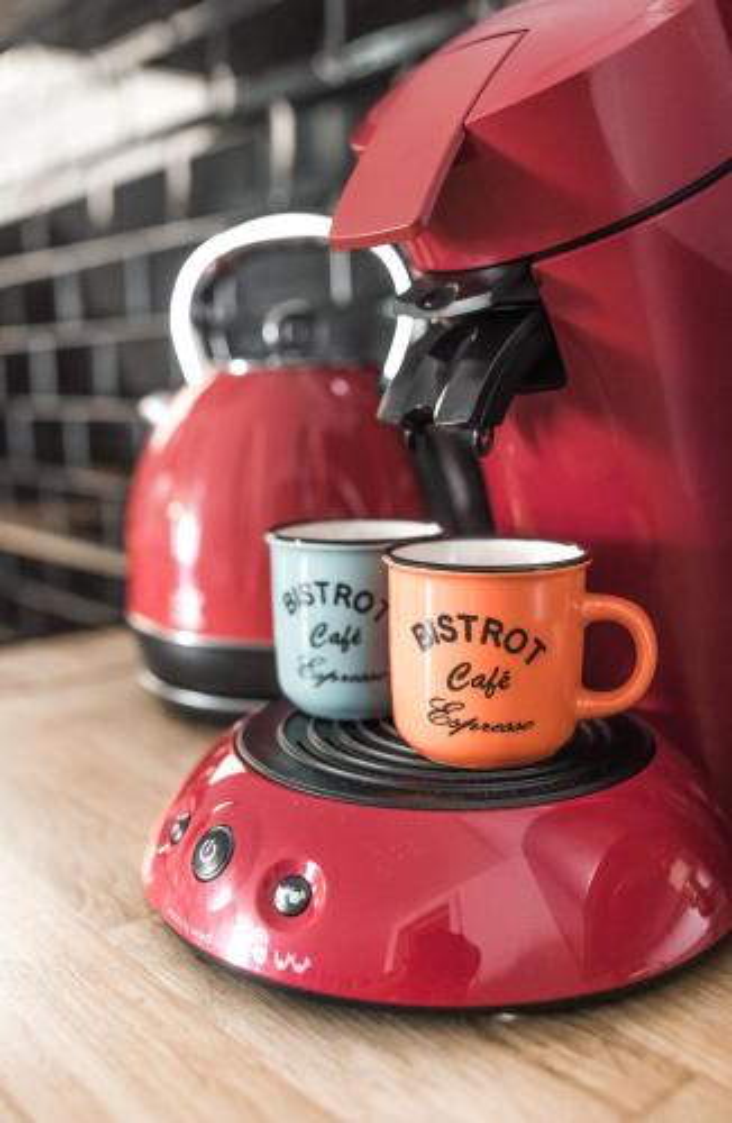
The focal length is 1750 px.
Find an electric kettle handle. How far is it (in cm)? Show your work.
Position in the image: (254, 241)
Edges: (171, 295), (405, 266)
Size in pixels = sqrt((405 - 171)^2 + (295 - 266)^2) = 236 px
True size: about 10.0 cm
Distance = focal length * true size / size in pixels = 1750 * 10.0 / 236 = 74.2 cm
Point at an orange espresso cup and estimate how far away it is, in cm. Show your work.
Position in the image: (499, 647)
Edges: (389, 636), (654, 663)
Size in pixels = sqrt((654 - 389)^2 + (663 - 636)^2) = 266 px
True size: about 8.8 cm
Distance = focal length * true size / size in pixels = 1750 * 8.8 / 266 = 57.9 cm
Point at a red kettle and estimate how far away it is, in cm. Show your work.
Position in the image: (248, 484)
Edges: (180, 704), (328, 218)
Size in pixels = sqrt((328 - 180)^2 + (704 - 218)^2) = 508 px
True size: about 22.6 cm
Distance = focal length * true size / size in pixels = 1750 * 22.6 / 508 = 77.9 cm
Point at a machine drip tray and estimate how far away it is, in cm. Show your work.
Position in the image: (423, 778)
Edges: (239, 751), (638, 769)
Size in pixels = sqrt((638 - 239)^2 + (769 - 751)^2) = 399 px
True size: about 13.8 cm
Distance = focal length * true size / size in pixels = 1750 * 13.8 / 399 = 60.5 cm
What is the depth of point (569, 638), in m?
0.587
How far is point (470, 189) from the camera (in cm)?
58.8
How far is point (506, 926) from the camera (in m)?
0.546
